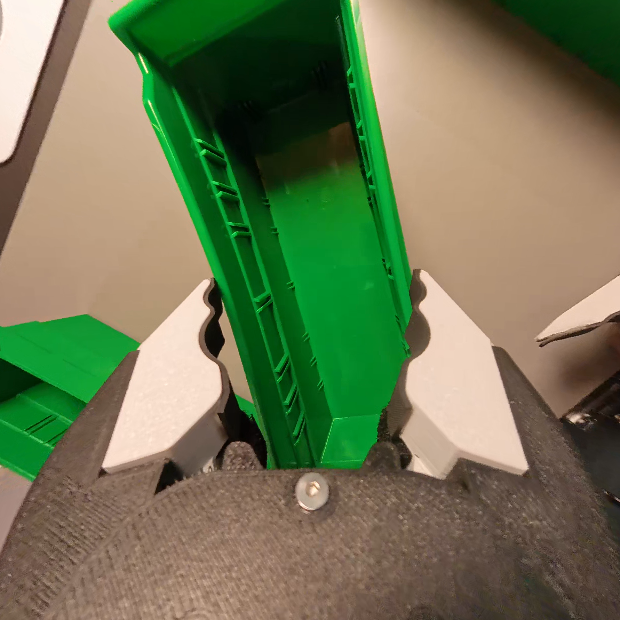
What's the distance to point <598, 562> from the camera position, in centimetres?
4.6 cm

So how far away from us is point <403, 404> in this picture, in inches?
2.8 in

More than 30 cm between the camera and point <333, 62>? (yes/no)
No

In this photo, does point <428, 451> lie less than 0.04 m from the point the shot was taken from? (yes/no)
No

